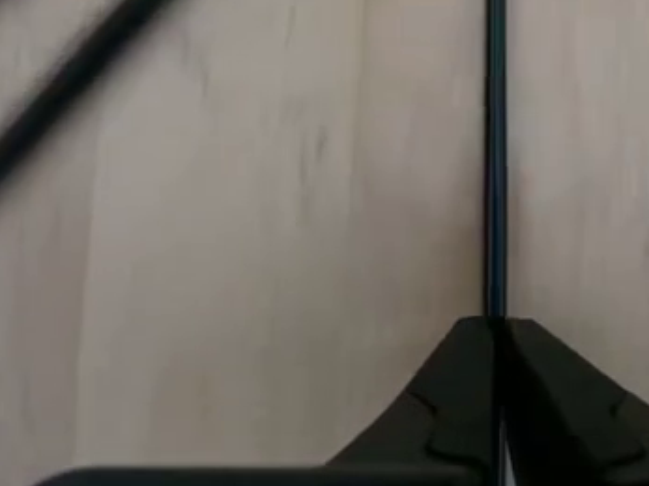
Between pixel x=427, y=402 and pixel x=73, y=2, the greater distance from the camera belongs to pixel x=73, y=2.
Seen from the camera, pixel x=49, y=185 lies at a depth of 11cm.
From where the picture was taken, pixel x=412, y=449 is about 6cm away.
The photo places pixel x=118, y=195 at a depth of 11cm.
With pixel x=421, y=393 set to zero depth, pixel x=126, y=70 sits at 3cm.
